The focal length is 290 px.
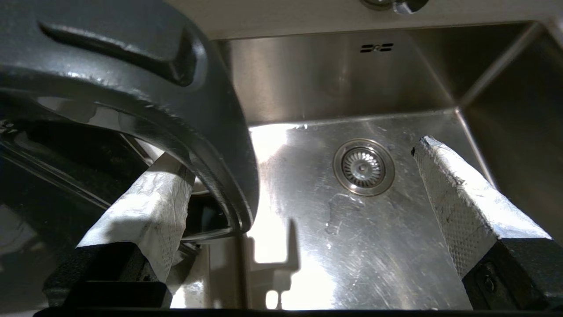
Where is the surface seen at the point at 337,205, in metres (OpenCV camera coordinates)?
(0.094, 0.074, 0.493)

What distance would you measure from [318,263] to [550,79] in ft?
1.388

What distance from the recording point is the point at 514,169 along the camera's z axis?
45.8 centimetres

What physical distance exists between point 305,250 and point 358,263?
87 millimetres

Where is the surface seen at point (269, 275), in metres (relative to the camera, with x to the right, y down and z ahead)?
(-0.019, 0.172, 0.433)

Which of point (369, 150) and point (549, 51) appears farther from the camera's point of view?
point (369, 150)

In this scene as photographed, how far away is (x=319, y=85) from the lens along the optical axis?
1.545ft

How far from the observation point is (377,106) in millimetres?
549

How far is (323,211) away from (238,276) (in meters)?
0.171

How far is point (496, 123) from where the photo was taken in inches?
19.35

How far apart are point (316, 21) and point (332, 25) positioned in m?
0.023

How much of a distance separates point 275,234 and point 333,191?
4.98 inches

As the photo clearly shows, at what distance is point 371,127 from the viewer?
56.4 centimetres

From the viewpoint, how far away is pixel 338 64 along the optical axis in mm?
430

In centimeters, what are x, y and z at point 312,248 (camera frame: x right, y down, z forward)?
(4.9, 13.8, 45.7)

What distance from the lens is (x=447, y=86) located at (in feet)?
1.688

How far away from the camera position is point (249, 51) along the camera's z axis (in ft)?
1.266

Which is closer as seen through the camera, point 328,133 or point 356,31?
point 356,31

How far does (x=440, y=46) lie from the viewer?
0.426m

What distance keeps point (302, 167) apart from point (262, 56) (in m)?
0.208
